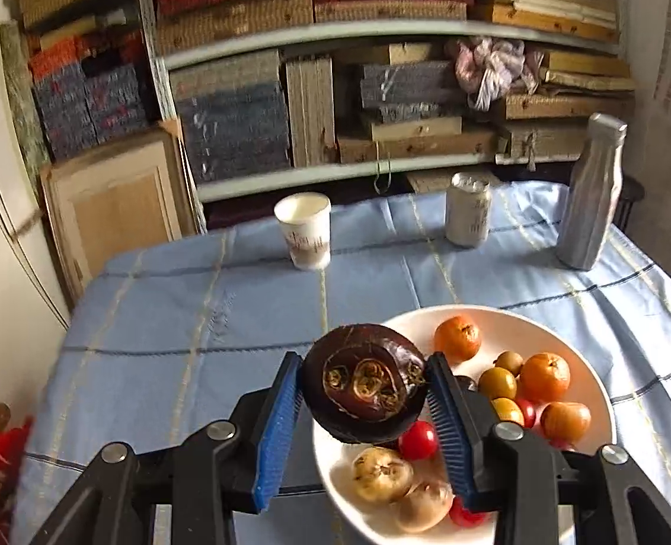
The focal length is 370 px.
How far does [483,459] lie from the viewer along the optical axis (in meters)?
0.069

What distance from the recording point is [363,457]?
235 millimetres

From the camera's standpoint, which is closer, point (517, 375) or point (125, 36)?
point (517, 375)

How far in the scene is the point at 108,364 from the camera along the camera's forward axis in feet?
1.248

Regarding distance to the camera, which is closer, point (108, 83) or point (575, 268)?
point (575, 268)

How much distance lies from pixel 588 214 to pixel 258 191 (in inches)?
46.23

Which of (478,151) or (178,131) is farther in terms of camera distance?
(478,151)

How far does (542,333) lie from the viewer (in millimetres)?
317

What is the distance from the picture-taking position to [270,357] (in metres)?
0.380

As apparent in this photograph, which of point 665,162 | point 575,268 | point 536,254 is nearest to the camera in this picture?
point 575,268

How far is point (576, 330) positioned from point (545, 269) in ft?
0.387

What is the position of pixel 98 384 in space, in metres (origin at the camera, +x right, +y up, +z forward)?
(-0.287, -0.133, 0.355)

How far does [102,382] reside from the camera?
35.7cm

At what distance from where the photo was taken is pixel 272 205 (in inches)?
54.94

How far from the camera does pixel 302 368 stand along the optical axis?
0.114 meters

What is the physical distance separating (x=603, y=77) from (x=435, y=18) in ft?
2.473

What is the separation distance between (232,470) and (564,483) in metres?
0.074

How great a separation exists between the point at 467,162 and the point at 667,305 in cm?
110.0

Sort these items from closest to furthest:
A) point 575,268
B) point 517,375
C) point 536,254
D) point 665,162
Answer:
point 517,375 < point 575,268 < point 536,254 < point 665,162

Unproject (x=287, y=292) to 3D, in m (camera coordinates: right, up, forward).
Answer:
(-0.062, -0.026, 0.463)

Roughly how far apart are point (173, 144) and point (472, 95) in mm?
1045

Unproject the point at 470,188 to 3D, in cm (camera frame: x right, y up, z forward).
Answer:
(17.9, 11.2, 45.2)

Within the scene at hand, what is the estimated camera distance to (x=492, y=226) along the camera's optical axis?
0.533 m
